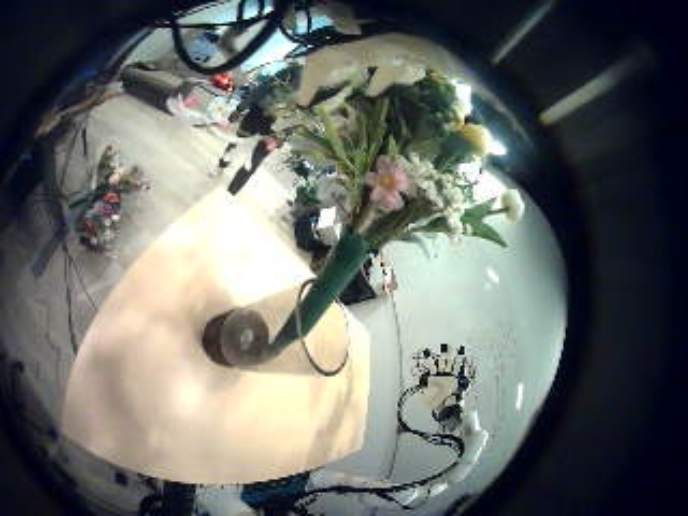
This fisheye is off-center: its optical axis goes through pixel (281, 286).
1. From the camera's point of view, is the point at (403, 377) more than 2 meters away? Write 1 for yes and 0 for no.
0
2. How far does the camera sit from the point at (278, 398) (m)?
around 0.378 meters
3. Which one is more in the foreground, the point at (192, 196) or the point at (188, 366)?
the point at (188, 366)
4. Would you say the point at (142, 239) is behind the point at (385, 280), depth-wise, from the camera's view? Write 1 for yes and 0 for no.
0
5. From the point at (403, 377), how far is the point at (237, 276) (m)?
around 1.477 meters
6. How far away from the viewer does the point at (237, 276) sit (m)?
around 0.411 meters
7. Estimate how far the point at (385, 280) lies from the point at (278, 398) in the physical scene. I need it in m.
around 1.572 meters
